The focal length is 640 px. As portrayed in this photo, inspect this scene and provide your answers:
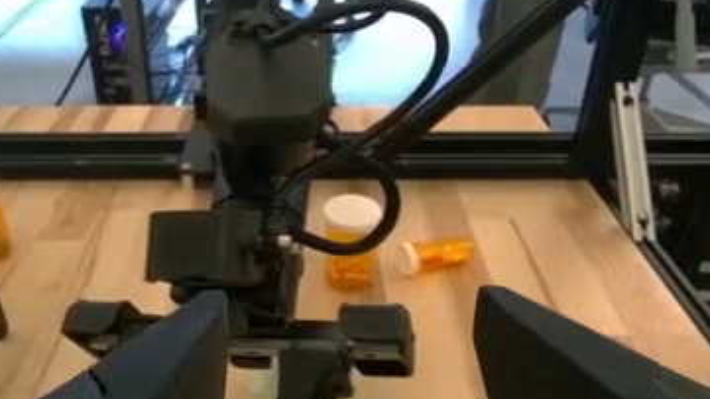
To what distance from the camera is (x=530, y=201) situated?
644mm

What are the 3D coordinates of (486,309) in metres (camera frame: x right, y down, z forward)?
(0.020, 0.017, 0.103)

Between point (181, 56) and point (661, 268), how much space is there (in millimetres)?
2217

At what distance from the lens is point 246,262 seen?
0.958ft

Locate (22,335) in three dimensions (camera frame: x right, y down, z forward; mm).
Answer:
(-245, 100, 444)

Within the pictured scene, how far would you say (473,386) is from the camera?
1.431 feet

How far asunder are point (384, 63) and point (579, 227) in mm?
2399

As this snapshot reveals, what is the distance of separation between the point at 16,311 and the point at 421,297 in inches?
12.39

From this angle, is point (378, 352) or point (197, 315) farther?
point (378, 352)

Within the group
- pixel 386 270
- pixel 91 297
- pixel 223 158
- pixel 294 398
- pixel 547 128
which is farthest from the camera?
pixel 547 128

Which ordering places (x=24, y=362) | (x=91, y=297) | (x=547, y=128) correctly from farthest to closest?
(x=547, y=128) > (x=91, y=297) > (x=24, y=362)

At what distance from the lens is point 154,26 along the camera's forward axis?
1.996 meters

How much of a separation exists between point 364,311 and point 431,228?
293mm

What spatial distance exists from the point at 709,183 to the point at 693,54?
5.503ft

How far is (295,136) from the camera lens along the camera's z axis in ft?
0.999

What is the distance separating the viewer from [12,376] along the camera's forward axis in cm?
41.2

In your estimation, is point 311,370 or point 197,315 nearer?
point 197,315

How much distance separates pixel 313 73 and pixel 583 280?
0.338 meters

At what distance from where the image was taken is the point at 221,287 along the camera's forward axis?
310mm

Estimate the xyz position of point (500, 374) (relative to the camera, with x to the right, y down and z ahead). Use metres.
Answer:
(0.021, 0.026, 0.097)

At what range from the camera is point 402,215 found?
612 mm

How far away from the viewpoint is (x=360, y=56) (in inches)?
117.49

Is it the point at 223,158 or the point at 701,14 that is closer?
the point at 223,158
